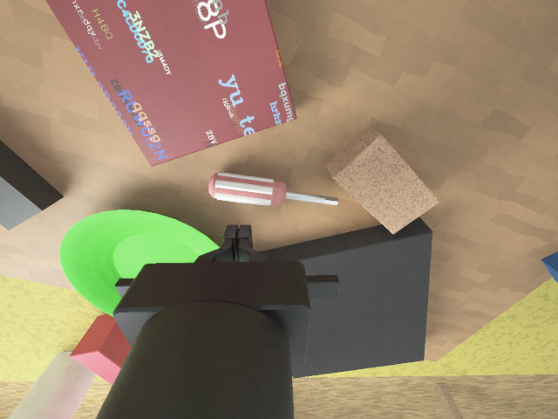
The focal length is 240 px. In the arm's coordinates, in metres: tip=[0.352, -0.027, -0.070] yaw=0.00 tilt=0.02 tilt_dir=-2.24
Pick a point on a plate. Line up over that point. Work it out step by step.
Plate: at (124, 250)
Going straight down, the gripper lands at: (243, 219)
Gap right in the picture ≈ -0.105 m
Gap up in the picture ≈ -0.029 m
Picture right, in the arm's axes = (cos(yaw), sin(yaw)) = (cos(0.00), sin(0.00)) = (1.000, 0.000)
Picture up, in the arm's axes = (-sin(yaw), cos(yaw)) = (0.000, 1.000)
Move = gap right × picture right + gap up × picture up = -0.105 × (1.000, 0.000) + (-0.029) × (0.000, 1.000) = (-0.105, -0.029) m
Goal = tip + move = (0.352, -0.027) + (-0.105, -0.029) = (0.247, -0.056) m
Distance to move = √((-0.105)² + (-0.029)²) = 0.109 m
Lined up before the move (within 0.02 m)? 0.109 ≥ 0.02, so no
